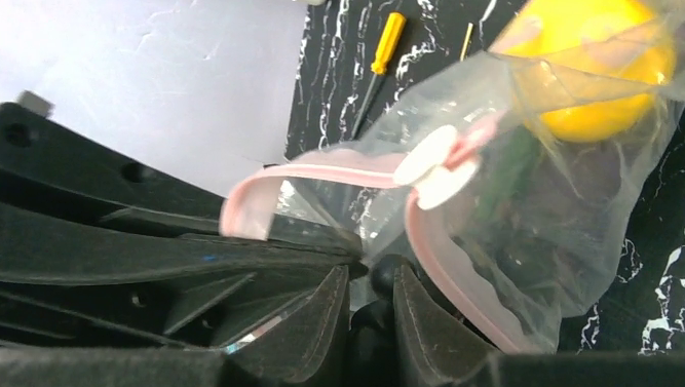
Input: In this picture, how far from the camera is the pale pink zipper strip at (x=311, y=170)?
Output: 0.133 metres
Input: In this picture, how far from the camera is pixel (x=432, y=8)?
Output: 0.454 metres
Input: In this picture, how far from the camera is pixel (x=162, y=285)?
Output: 0.165 metres
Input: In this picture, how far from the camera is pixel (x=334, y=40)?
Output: 0.614 metres
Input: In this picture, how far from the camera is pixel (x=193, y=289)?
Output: 0.165 metres
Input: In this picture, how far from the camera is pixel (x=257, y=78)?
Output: 0.726 metres
